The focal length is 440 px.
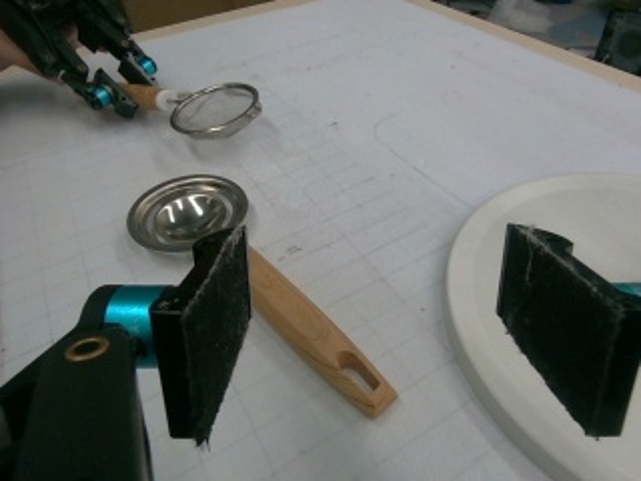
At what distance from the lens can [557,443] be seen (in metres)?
0.16

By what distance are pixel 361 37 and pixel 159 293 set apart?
491 millimetres

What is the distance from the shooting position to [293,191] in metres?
0.30

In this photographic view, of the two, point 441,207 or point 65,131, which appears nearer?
point 441,207

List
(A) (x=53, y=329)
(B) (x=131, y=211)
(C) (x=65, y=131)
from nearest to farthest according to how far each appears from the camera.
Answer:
(A) (x=53, y=329), (B) (x=131, y=211), (C) (x=65, y=131)

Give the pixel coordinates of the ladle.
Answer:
[185, 211]

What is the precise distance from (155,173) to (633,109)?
0.39m

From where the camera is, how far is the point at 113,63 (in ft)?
1.60

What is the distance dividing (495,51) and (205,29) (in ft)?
1.15

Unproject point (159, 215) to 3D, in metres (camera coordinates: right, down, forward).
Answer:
(-0.101, -0.016, 0.276)

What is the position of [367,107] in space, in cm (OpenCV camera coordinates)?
(4.1, -11.7, 38.0)

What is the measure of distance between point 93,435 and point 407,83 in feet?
1.35

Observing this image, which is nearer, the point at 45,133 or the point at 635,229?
the point at 635,229

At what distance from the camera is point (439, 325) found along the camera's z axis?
0.714 feet

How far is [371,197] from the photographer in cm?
29.2

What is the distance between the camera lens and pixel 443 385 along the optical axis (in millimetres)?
195

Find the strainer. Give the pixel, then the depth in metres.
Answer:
(215, 109), 0.351 metres

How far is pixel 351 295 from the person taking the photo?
0.23 metres

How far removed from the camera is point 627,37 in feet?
4.35
